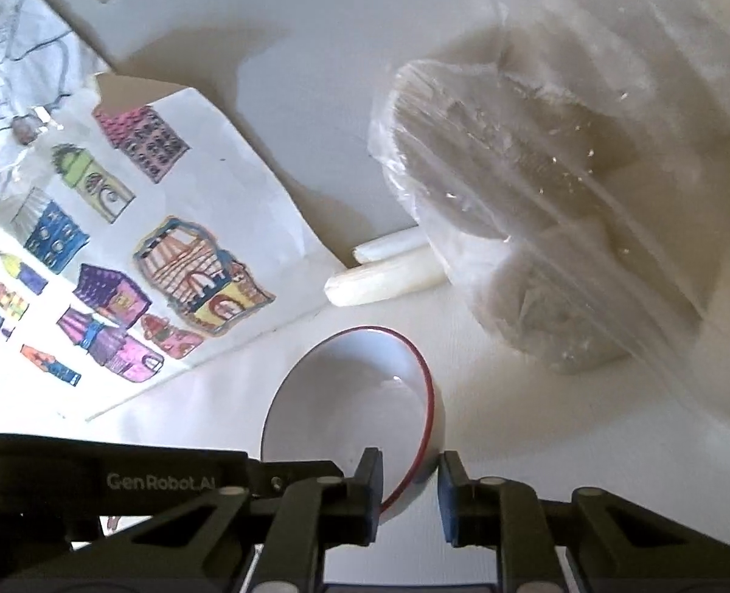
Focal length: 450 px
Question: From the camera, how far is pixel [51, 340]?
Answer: Roughly 0.358 meters

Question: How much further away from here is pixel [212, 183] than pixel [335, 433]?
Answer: Roughly 0.073 meters

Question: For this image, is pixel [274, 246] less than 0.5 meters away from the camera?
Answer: Yes

